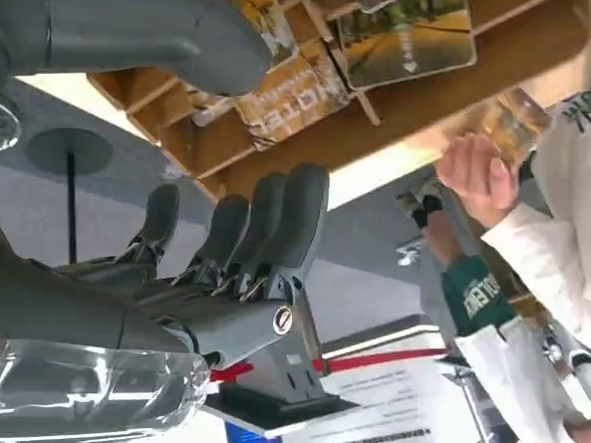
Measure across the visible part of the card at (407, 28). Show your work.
Real size ~ 5.4 cm
Edges: (341, 42), (468, 16)
Size in pixels = sqrt((468 - 341)**2 + (42 - 16)**2) = 130 px
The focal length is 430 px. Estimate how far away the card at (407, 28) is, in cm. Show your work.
Distance = focal length * real size / size in pixels = 430 * 5.4 / 130 = 17.9 cm
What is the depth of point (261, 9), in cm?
18.3
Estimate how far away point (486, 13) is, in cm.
18.3
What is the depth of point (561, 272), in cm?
71.1
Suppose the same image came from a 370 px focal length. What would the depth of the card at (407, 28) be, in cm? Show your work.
Distance = focal length * real size / size in pixels = 370 * 5.4 / 130 = 15.4 cm
